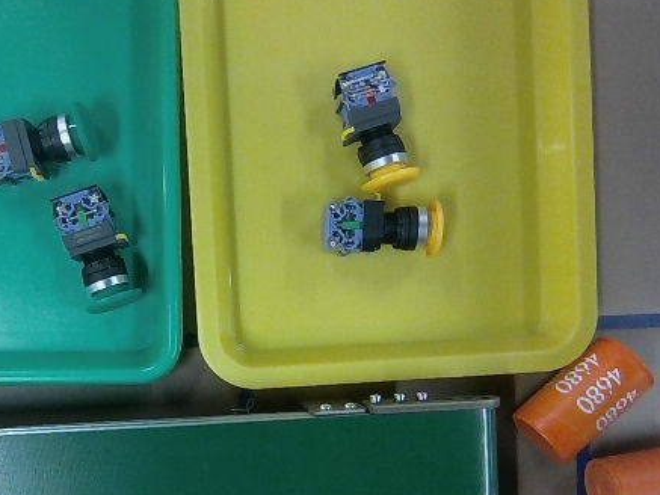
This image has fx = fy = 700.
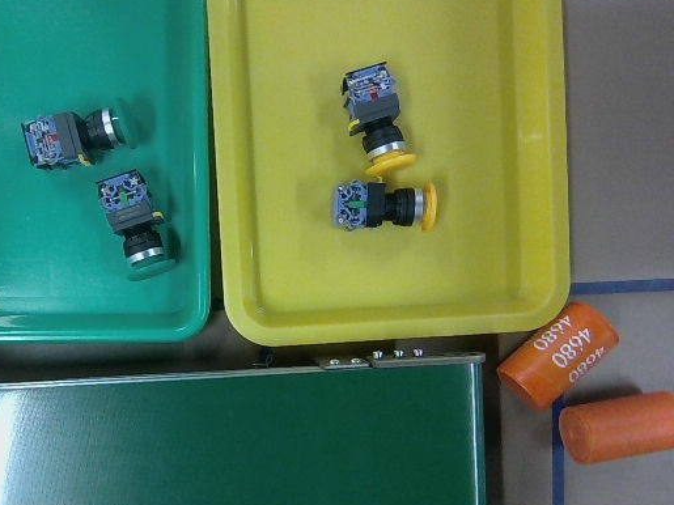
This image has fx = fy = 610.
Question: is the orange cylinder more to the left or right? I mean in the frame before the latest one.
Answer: right

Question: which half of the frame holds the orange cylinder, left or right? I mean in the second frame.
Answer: right

